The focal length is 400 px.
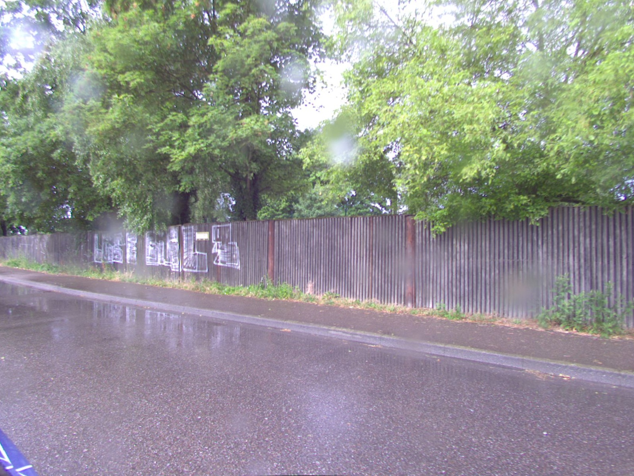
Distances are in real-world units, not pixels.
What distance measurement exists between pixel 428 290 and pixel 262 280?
471cm

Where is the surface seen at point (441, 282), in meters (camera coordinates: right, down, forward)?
(2.59, 0.90, 8.31)

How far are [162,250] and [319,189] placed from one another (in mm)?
8534

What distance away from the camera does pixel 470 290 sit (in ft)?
26.0

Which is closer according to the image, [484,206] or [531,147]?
[531,147]

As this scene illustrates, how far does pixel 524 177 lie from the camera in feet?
23.6

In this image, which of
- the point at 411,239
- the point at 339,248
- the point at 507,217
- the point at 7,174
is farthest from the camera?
the point at 7,174

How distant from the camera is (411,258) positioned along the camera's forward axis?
870cm

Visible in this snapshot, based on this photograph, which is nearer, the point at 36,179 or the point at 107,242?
the point at 36,179

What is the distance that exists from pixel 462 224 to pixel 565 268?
1913mm

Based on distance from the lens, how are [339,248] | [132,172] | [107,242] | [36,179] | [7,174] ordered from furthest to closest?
[107,242]
[36,179]
[7,174]
[132,172]
[339,248]

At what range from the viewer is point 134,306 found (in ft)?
33.5

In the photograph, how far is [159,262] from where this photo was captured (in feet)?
46.1

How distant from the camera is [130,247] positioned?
1550 cm

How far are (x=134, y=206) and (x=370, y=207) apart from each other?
42422mm

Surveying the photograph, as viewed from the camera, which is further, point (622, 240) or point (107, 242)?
point (107, 242)

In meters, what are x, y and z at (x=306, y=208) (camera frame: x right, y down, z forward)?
(-1.26, -3.38, 45.92)

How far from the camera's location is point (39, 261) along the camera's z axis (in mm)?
22820

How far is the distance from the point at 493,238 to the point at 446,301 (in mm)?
1479

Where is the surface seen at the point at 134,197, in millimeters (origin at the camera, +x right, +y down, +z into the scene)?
(-6148, -1337, 13158)

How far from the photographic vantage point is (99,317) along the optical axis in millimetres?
17457

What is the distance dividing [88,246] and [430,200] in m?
16.2

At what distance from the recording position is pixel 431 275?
845 cm
